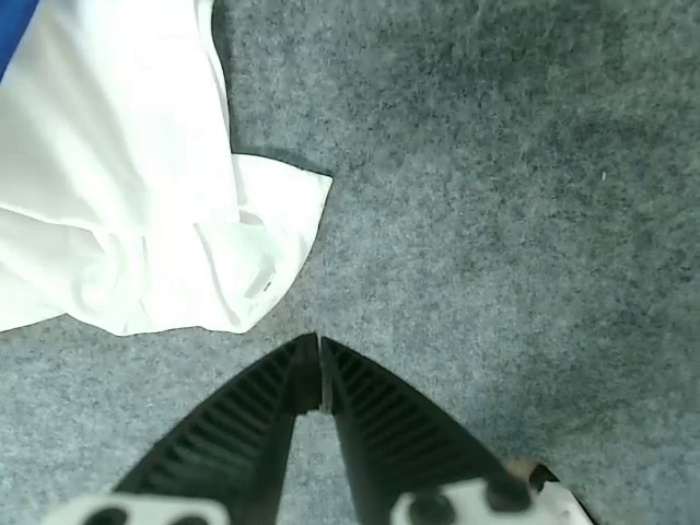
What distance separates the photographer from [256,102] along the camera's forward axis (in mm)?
196

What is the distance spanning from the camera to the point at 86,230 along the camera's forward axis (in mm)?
182

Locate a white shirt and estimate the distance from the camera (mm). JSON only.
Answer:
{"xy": [121, 209], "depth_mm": 184}

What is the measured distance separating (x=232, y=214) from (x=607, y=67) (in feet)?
0.513

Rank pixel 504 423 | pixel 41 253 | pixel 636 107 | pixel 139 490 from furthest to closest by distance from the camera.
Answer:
pixel 504 423
pixel 636 107
pixel 41 253
pixel 139 490

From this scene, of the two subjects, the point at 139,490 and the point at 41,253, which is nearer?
the point at 139,490

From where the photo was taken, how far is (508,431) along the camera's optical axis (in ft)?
0.782

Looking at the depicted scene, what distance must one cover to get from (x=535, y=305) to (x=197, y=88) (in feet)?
0.547

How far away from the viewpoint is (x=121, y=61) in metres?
0.181

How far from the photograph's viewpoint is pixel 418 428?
94 mm

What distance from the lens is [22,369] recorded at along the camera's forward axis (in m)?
0.238

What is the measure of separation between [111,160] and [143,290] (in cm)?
5.4

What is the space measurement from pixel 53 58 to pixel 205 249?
0.086m

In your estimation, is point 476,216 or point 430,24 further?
point 476,216

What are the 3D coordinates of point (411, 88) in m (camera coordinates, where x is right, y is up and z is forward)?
(0.025, 0.069, 0.194)

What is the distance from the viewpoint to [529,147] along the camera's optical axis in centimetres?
20.0

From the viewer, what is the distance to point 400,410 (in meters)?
0.099

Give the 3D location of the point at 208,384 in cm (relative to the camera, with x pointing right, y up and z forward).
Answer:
(-6.7, -5.8, 23.7)
